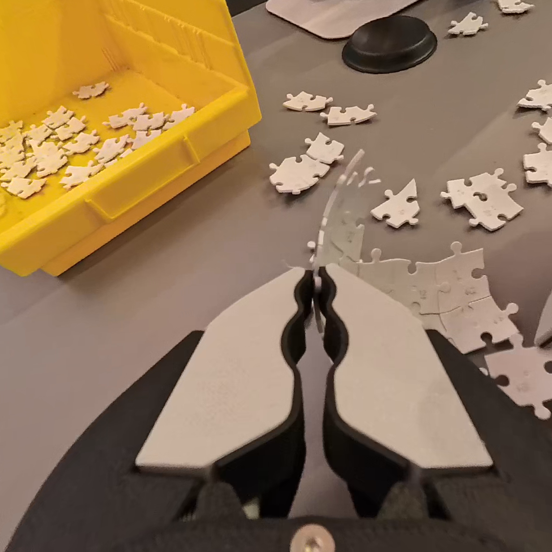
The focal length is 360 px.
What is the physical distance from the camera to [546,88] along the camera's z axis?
27.0 cm

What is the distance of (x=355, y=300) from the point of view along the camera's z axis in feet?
0.339

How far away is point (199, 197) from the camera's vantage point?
302 millimetres

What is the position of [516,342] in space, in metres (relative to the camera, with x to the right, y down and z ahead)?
(0.119, 0.034, 0.164)

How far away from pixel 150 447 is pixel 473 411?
0.205 feet

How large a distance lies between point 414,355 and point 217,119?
240mm

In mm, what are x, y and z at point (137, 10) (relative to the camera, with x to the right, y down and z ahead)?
(-120, -236, 357)

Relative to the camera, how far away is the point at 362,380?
7.6cm

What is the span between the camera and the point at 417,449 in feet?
0.200

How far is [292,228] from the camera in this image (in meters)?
0.257

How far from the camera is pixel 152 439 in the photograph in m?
0.069

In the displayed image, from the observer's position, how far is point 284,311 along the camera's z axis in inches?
3.98

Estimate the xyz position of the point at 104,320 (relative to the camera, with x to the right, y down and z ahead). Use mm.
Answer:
(-112, 31, 254)

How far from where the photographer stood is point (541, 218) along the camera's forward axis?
209 millimetres

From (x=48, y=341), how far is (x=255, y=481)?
23.7cm
